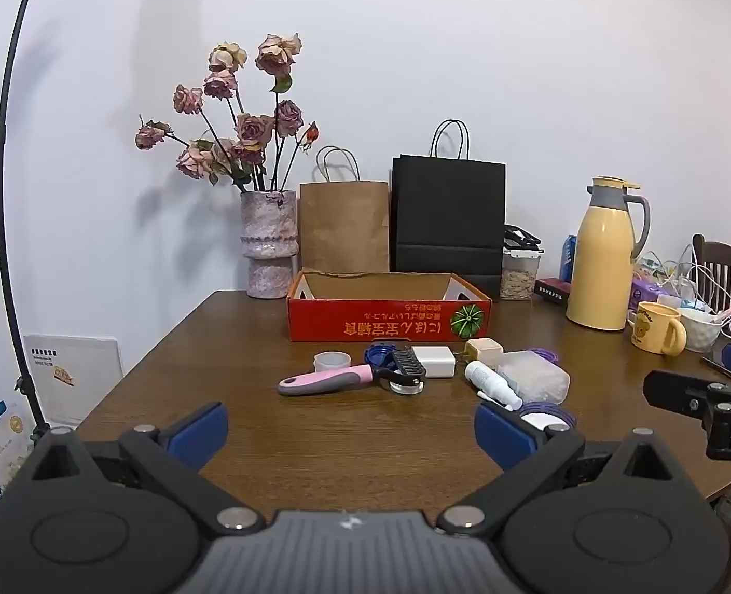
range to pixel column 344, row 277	80.9 centimeters
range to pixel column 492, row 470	30.9 centimeters
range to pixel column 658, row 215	98.3 centimeters
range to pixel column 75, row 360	94.8 centimeters
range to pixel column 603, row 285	67.1 centimeters
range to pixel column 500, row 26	81.2 centimeters
